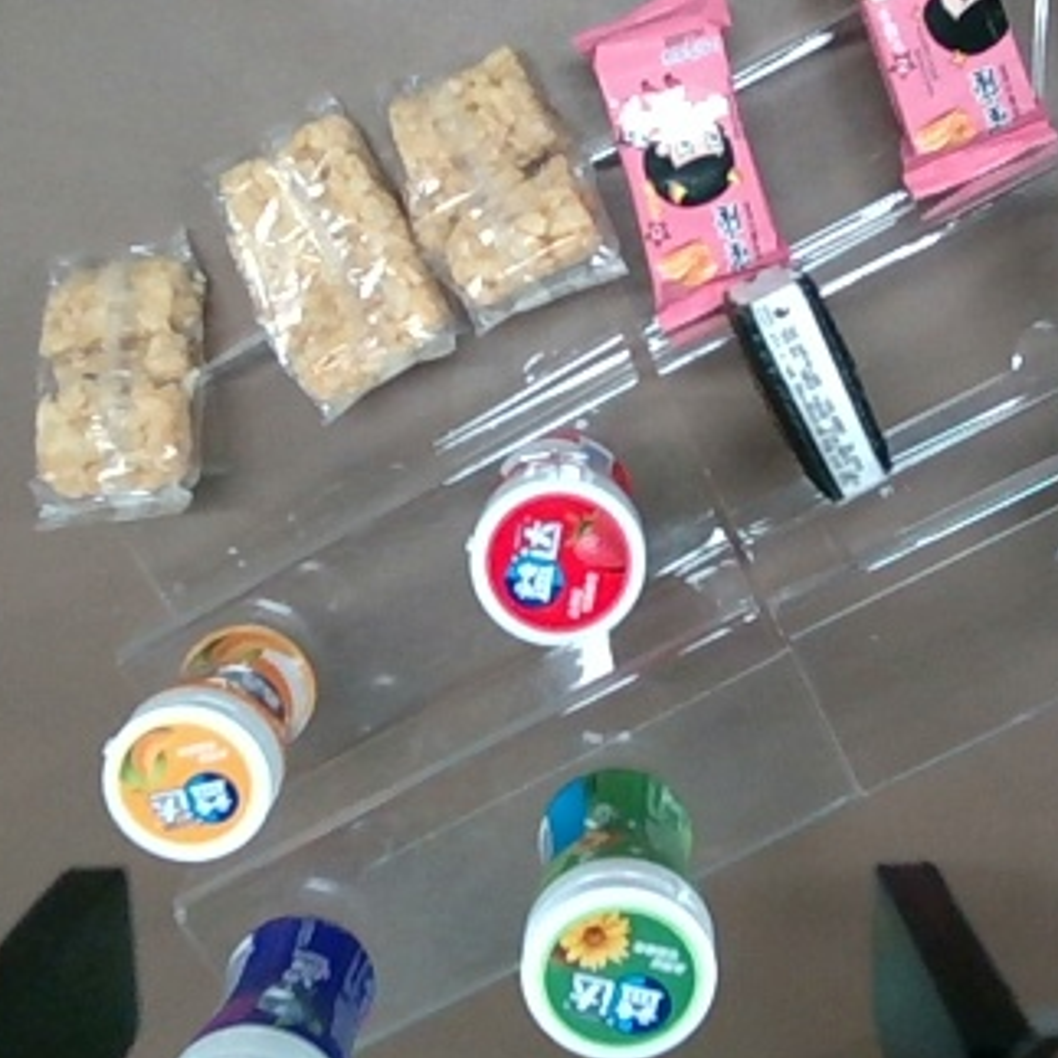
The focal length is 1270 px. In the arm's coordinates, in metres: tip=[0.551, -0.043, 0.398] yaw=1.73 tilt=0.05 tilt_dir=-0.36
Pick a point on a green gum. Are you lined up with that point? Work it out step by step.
Green gum: pixel (620, 954)
Going straight down, the gripper lands at: (584, 487)
Error right in the image ~ 0.010 m
Error up in the image ~ -0.120 m
Image right, in the arm's axes = (cos(yaw), sin(yaw)) = (cos(1.73), sin(1.73)) = (-0.159, 0.987)
Image up, in the arm's axes = (-sin(yaw), cos(yaw)) = (-0.987, -0.159)
Move = error right * image right + error up * image up = 0.010 * (-0.159, 0.987) + (-0.120) * (-0.987, -0.159) = (0.117, 0.029) m
Target = tip + move = (0.551, -0.043) + (0.117, 0.029) = (0.668, -0.014) m
Length of the move = sqrt(0.117**2 + 0.029**2) = 0.121 m
Lined up (within 0.02 m)? 0.121 >= 0.02, so no
